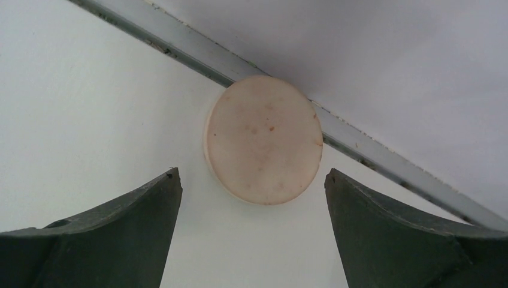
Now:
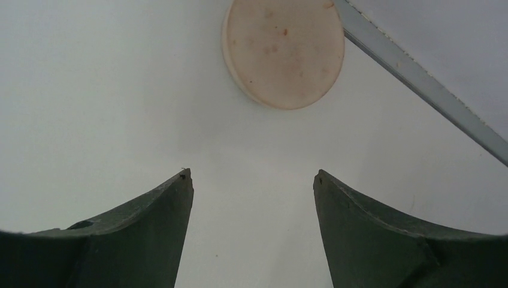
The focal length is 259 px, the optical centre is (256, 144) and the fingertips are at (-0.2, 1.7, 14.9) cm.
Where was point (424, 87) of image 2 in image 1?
[388, 164]
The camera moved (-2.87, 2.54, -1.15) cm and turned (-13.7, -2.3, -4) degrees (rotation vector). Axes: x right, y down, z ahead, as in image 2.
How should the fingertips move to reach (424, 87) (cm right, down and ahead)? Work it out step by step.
In image 1: (388, 164)
Lens distortion: small
Without the rotation = (388, 164) rotated by (13.7, 2.3, 4) degrees = (403, 111)
Parallax in y = 111 - 87 = 24 px
Pixels from centre = 111 - 144 = -33 px
Depth = (focal length * move down - pixels from centre * move ahead) / parallax = (259 * 2.54 - (-33) * (-1.15)) / 24 = (657.86 - 37.95) / 24 = 619.91 / 24 = 25.8 cm
Right of the camera: about 17.0 cm
Down from the camera: about -5.7 cm
Offset = (right, down, depth) - fingertips = (17.0, -5.7, 25.8) - (-0.2, 1.7, 14.9) = (17.2, -7.4, 10.9) cm
Between the fingers? no
